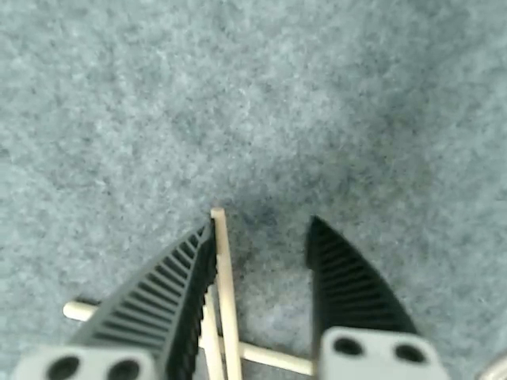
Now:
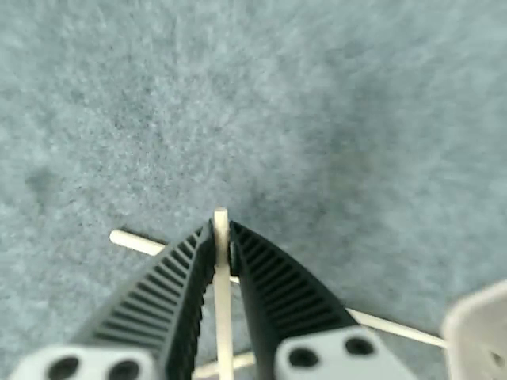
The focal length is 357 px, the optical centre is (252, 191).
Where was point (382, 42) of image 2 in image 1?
[420, 50]
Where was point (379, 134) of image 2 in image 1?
[408, 174]
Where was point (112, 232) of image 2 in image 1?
[67, 304]
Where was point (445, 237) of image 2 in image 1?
[487, 291]
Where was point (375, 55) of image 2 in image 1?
[408, 69]
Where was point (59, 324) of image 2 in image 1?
out of view
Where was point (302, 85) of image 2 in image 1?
[300, 119]
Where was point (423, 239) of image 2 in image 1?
[457, 294]
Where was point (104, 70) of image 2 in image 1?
[29, 118]
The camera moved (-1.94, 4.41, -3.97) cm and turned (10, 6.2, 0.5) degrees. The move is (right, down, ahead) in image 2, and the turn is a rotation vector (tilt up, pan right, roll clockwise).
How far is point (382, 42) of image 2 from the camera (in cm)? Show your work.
Match in image 1: (420, 50)
Lens distortion: small
Corrected for the turn = (420, 50) rotated by (-10, -6.2, -0.5) degrees = (367, 121)
Disparity in y = 121 − 42 = 79 px
Pixels from centre = 121 − 191 = -70 px
Depth = (focal length × move down − pixels from centre × move ahead) / disparity = (357 × 4.41 − (-70) × (-3.97)) / 79 = (1574.37 − 277.9) / 79 = 1296.47 / 79 = 16.4 cm
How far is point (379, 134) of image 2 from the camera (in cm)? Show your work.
Match in image 1: (408, 174)
Lens distortion: small
Corrected for the turn = (408, 174) rotated by (-10, -6.2, -0.5) degrees = (365, 235)
Disparity in y = 235 − 134 = 101 px
Pixels from centre = 235 − 191 = 44 px
Depth = (focal length × move down − pixels from centre × move ahead) / disparity = (357 × 4.41 − 44 × (-3.97)) / 101 = (1574.37 − (-174.68)) / 101 = 1749.05 / 101 = 17.3 cm
